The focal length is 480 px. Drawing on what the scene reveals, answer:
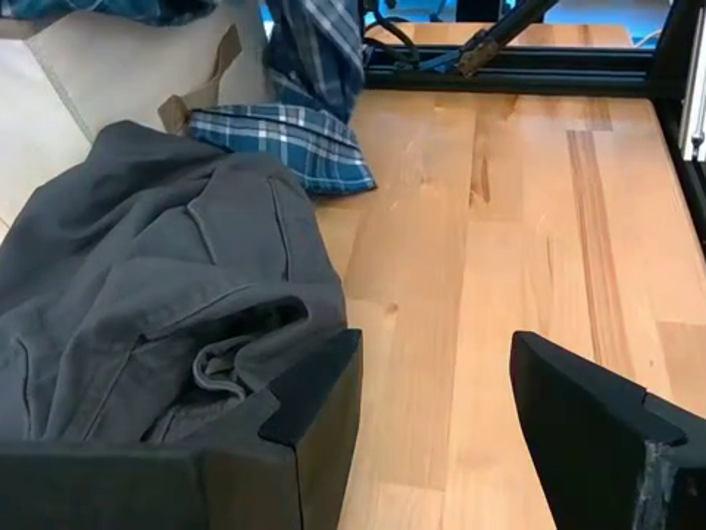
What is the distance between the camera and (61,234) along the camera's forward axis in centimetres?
28.1

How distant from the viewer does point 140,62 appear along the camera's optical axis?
1.106ft

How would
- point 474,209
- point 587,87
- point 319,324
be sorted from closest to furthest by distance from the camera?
point 319,324, point 474,209, point 587,87

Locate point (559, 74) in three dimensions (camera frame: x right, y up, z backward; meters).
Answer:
(0.244, 0.225, -0.548)

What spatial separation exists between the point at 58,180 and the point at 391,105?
37.3cm

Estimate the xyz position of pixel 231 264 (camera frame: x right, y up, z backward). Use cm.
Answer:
(-5.9, 0.0, -23.7)

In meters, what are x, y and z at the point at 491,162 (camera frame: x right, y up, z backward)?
(0.141, 0.103, -0.474)

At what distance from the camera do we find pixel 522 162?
1.541 feet

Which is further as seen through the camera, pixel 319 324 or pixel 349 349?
pixel 319 324

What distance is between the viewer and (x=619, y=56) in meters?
0.545

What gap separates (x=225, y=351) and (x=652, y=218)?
379mm

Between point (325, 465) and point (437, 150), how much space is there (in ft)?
1.480

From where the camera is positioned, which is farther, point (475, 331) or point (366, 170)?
point (366, 170)

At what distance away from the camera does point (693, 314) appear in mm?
339

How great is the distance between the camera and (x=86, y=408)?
209mm

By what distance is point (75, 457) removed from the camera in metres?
0.037

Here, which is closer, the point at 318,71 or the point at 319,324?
the point at 319,324

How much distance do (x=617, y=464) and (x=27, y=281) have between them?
0.306 m

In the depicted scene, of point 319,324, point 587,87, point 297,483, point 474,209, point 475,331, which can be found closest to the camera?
point 297,483

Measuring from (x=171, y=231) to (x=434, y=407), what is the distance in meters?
0.197

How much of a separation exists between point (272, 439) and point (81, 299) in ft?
0.771

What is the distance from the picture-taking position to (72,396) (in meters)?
0.208

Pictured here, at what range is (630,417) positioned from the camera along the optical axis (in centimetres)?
6.2
